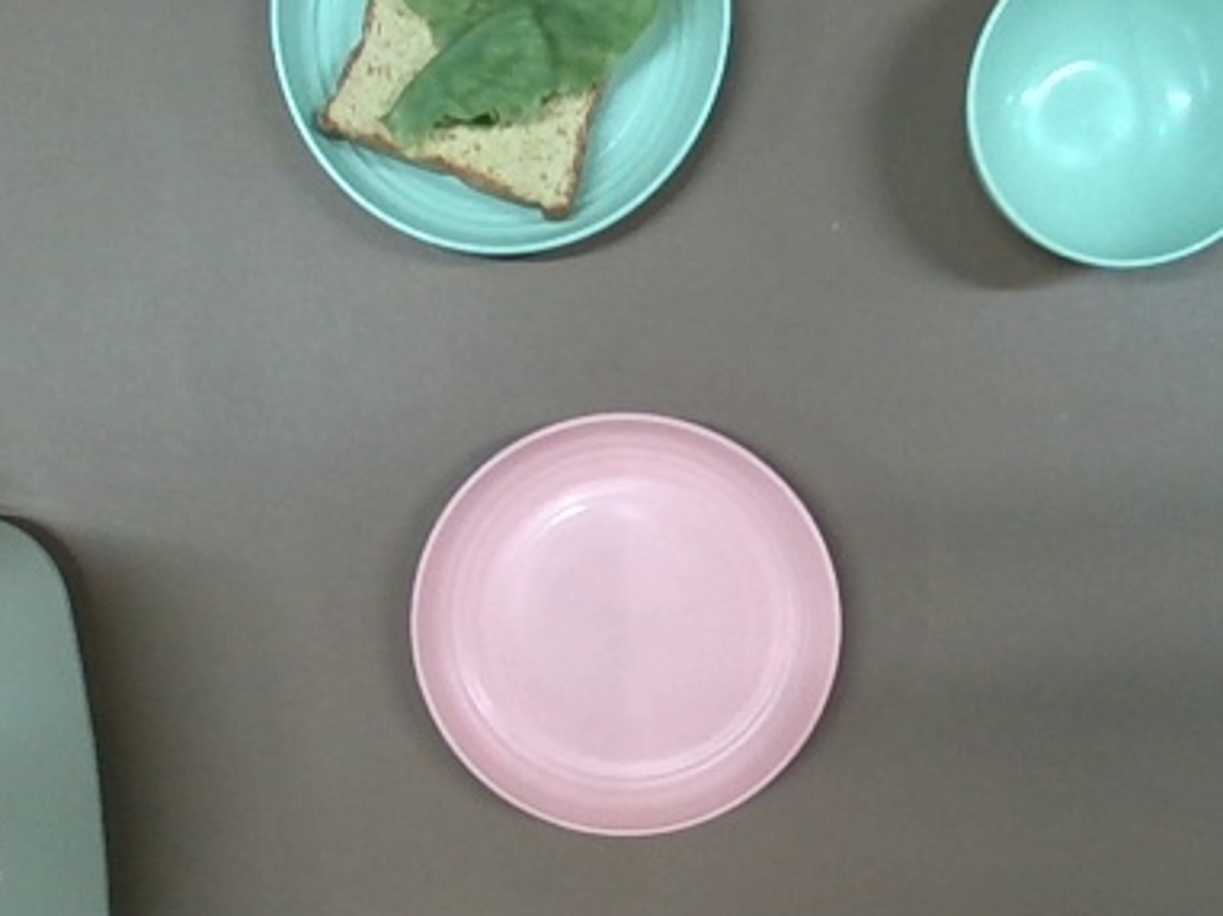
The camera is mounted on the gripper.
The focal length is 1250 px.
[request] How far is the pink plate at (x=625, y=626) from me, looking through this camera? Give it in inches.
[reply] 23.5 in
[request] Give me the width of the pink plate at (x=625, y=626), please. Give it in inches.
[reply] 7.9 in
